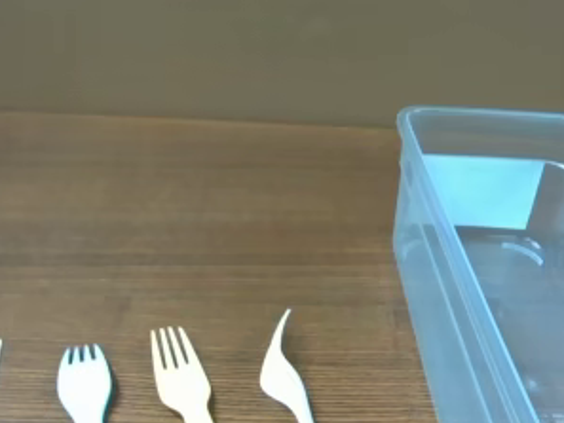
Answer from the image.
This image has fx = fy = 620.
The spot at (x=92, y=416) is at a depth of 30.3 centimeters.
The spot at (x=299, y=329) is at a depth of 36.6 centimeters.
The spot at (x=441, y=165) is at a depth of 42.6 centimeters.
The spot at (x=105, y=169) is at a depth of 52.6 centimeters.
